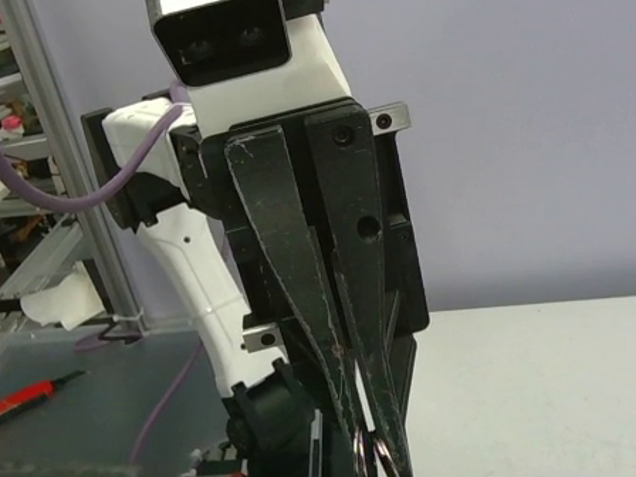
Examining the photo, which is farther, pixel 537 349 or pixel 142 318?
pixel 142 318

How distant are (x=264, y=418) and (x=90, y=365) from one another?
391 mm

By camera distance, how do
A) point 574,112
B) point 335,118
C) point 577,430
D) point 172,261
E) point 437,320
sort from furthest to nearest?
point 437,320 > point 574,112 > point 577,430 > point 172,261 > point 335,118

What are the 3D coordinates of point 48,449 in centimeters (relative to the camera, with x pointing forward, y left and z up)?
(69.4, 32.7, -25.6)

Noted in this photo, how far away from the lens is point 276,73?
189 mm

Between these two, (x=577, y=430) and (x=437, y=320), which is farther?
(x=437, y=320)

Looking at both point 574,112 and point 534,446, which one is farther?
point 574,112

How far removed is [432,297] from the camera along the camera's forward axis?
0.85 meters

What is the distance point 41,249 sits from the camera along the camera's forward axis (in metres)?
1.11

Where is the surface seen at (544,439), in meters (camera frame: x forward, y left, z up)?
(0.599, -0.244, -0.217)

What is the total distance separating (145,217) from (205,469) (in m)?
0.29

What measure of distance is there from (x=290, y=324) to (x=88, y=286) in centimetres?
82.2

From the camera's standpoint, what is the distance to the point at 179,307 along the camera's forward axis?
85.5cm

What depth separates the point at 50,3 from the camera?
2.090ft

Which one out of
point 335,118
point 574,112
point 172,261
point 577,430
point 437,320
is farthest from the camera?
point 437,320

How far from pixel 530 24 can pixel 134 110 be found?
0.45 metres

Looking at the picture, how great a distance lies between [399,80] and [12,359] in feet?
2.26

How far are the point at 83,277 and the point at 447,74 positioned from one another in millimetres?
685

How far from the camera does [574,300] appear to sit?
835mm

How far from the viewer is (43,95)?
67.7 cm

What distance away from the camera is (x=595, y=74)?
2.134 ft

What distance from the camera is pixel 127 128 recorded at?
483 millimetres

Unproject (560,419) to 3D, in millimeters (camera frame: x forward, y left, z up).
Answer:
(615, -269, -201)
